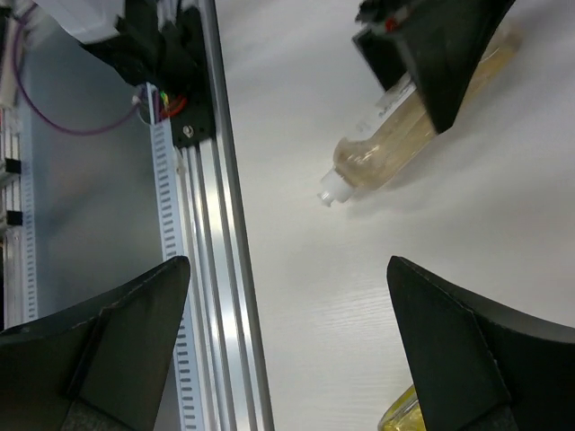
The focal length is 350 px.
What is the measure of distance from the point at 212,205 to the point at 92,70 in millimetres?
378

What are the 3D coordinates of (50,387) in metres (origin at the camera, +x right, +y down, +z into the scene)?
(-0.045, 0.032, 0.065)

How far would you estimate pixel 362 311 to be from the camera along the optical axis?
34.9cm

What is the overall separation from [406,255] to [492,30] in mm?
191

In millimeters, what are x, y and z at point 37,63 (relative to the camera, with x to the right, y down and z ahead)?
(-513, -316, 703)

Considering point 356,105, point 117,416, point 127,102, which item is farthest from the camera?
point 127,102

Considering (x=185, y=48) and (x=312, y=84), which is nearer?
(x=312, y=84)

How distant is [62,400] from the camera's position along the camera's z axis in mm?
69

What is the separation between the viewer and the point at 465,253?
1.013 feet

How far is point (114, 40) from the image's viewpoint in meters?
0.355

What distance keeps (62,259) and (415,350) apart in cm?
65.7

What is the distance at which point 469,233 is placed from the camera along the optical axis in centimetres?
30.9

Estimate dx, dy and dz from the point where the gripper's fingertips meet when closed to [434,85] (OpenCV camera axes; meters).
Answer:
(0.101, -0.112, 0.092)

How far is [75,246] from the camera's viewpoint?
0.591 m

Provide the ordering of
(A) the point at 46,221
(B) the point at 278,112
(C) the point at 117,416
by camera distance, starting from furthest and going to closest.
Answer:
(A) the point at 46,221 → (B) the point at 278,112 → (C) the point at 117,416

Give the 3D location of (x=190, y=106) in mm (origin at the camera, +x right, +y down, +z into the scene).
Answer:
(-136, -152, 472)

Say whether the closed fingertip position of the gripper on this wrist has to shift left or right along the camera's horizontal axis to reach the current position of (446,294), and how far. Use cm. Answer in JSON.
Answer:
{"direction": "right", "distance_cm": 4.5}

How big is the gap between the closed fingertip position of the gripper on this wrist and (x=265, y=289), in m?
0.265

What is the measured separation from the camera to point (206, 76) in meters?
0.465

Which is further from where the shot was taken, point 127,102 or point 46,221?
point 46,221

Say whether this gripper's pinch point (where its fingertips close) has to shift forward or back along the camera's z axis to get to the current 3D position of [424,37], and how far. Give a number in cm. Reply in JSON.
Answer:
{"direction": "forward", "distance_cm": 6.9}

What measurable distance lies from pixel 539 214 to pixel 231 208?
1.040 ft

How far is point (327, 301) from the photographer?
14.47 inches

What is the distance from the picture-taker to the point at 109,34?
34.6cm

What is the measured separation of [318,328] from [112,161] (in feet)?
1.383

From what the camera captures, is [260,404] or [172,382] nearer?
[260,404]

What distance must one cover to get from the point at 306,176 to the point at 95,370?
32.8cm
